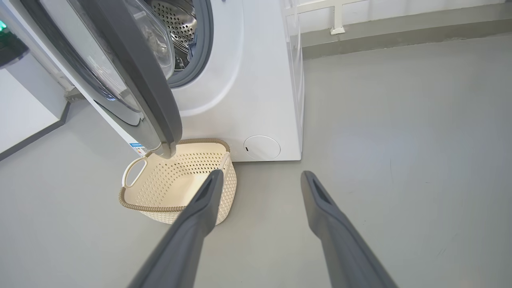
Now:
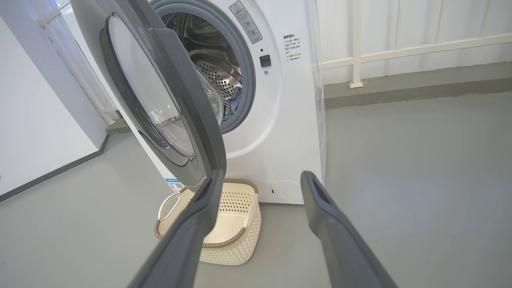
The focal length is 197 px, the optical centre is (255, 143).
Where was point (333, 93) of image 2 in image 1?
[312, 40]
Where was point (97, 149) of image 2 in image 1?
[57, 119]
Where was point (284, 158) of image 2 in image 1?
[255, 111]
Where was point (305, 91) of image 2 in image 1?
[272, 24]
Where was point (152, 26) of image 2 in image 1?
out of view
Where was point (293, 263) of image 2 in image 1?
[268, 218]
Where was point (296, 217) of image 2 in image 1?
[273, 174]
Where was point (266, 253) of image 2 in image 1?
[241, 211]
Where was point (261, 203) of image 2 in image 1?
[234, 162]
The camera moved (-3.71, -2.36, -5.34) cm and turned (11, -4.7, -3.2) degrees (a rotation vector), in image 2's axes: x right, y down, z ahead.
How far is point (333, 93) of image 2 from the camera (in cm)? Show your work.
Same point in image 1: (312, 40)
Lens distortion: small
Corrected for the turn = (312, 40) rotated by (-11, 4.7, 3.2) degrees = (329, 86)
Disparity in y = 86 − 93 = -7 px, too small to triangulate
Depth ≈ 112.6 cm
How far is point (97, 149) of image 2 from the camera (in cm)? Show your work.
Same point in image 1: (57, 119)
Lens distortion: too large to triangulate
Depth ≈ 151.7 cm
